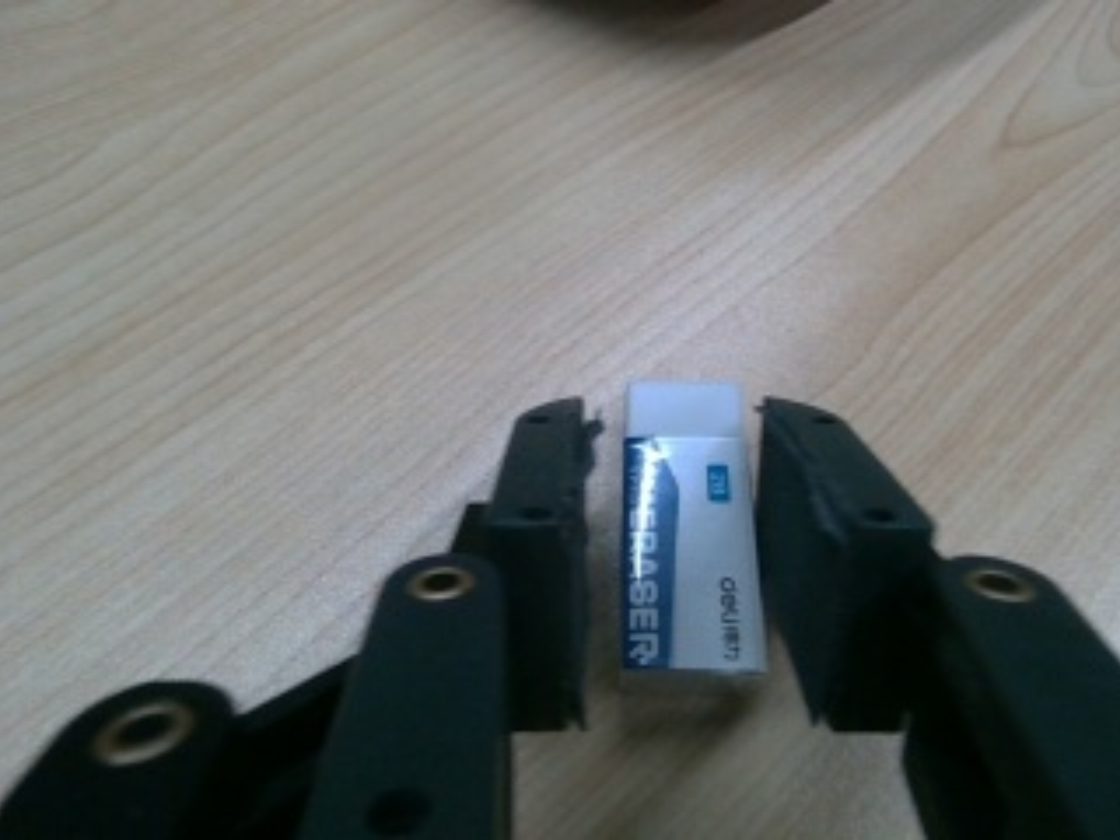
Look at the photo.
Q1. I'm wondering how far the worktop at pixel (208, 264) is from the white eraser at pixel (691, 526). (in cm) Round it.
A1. approximately 11 cm

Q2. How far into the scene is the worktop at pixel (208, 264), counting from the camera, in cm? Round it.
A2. approximately 14 cm

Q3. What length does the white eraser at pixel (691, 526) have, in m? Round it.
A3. approximately 0.04 m

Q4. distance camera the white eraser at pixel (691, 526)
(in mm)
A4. approximately 90 mm

